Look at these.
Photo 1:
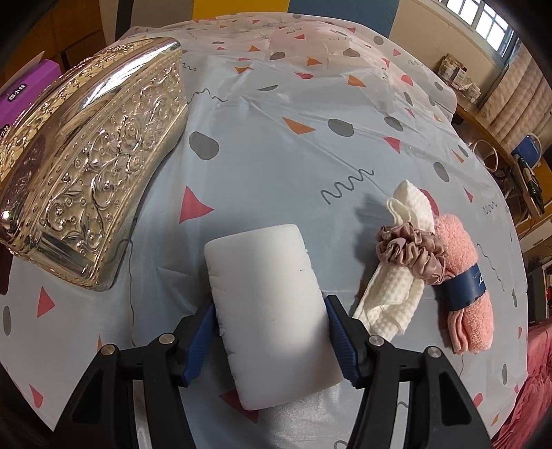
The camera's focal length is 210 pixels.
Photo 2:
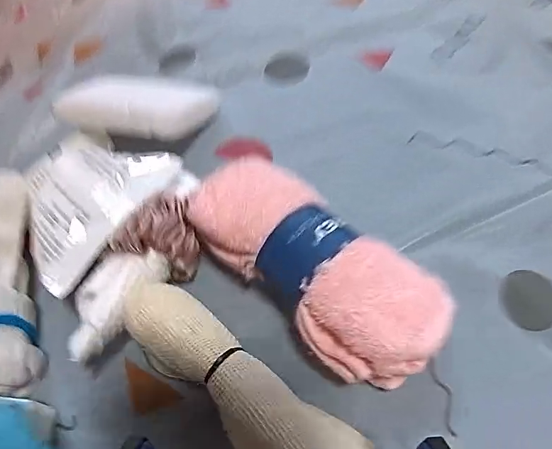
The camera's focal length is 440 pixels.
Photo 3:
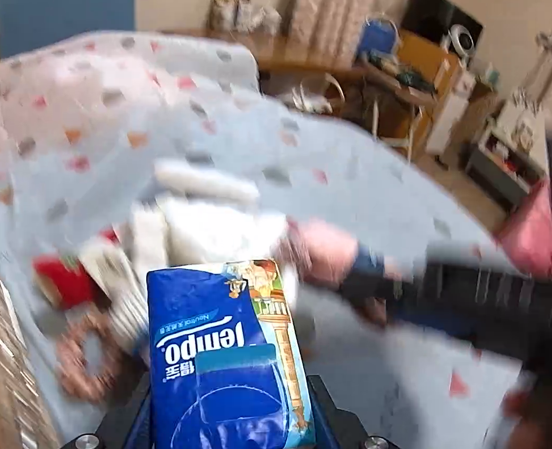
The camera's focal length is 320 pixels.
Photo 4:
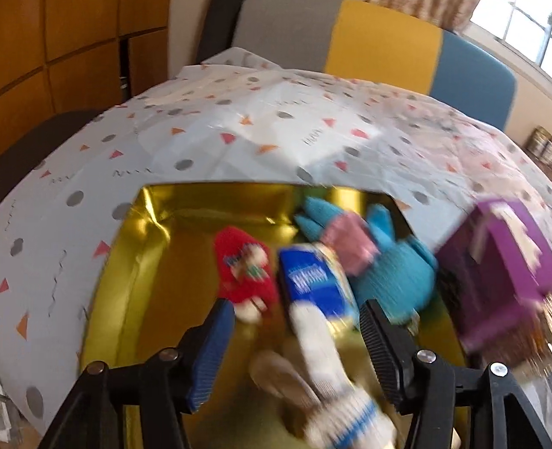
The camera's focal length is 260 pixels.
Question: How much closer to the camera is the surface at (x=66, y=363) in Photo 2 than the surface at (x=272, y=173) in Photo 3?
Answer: 20.0 centimeters

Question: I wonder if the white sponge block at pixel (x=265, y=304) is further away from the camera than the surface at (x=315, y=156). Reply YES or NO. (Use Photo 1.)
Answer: NO

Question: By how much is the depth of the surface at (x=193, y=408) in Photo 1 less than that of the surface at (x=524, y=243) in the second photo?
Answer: 10.2 centimeters

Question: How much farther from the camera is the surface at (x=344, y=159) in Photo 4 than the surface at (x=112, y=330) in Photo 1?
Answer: 32.4 centimeters

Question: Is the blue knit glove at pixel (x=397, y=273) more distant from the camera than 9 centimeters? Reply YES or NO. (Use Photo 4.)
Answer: YES

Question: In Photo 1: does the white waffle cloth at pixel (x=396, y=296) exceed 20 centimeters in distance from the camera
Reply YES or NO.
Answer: NO

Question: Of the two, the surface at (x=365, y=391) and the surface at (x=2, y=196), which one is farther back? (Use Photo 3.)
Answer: the surface at (x=2, y=196)

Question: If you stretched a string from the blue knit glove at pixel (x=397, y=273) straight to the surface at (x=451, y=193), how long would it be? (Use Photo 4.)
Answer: 32.3 centimeters

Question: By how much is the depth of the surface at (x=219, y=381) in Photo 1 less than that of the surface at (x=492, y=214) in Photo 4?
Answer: 6.2 centimeters

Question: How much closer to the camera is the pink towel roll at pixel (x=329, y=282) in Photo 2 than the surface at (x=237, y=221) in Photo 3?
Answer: 9.4 centimeters

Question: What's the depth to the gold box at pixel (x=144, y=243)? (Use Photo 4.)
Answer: 26.1 centimeters

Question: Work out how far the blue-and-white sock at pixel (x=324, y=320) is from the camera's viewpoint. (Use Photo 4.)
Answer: 18.3 centimeters

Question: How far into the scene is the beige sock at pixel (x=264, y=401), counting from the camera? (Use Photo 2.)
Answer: 13.4 centimeters

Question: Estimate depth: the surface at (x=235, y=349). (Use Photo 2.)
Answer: 15.0 centimeters

